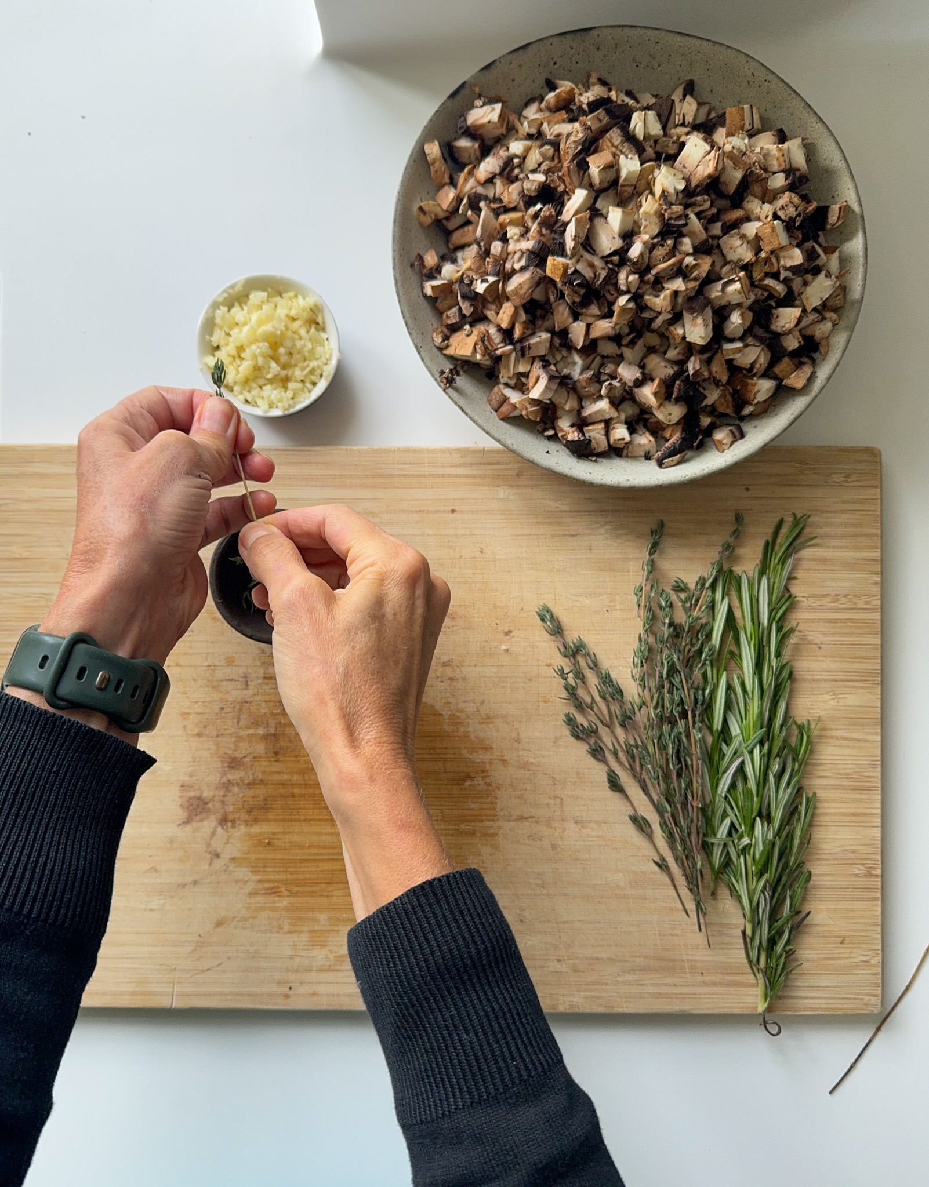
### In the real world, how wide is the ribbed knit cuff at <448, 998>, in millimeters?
approx. 82 mm

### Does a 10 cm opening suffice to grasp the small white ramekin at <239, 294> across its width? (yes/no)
yes

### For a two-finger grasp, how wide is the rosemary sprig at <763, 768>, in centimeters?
approx. 4.3 cm

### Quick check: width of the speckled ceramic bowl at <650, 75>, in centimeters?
approx. 21.9 cm

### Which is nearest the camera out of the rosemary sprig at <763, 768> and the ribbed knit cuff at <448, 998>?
the ribbed knit cuff

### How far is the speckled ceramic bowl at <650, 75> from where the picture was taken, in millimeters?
approx. 556 mm

